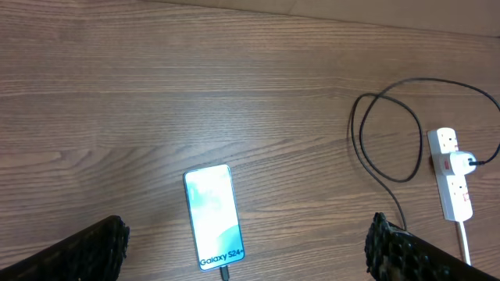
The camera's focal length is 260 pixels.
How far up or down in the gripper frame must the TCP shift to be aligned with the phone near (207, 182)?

Down 171 millimetres.

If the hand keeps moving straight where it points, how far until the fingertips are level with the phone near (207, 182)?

Around 272 millimetres.

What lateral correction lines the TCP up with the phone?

Left 71 millimetres.

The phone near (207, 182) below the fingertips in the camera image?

No.

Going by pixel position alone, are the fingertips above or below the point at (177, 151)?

Below.

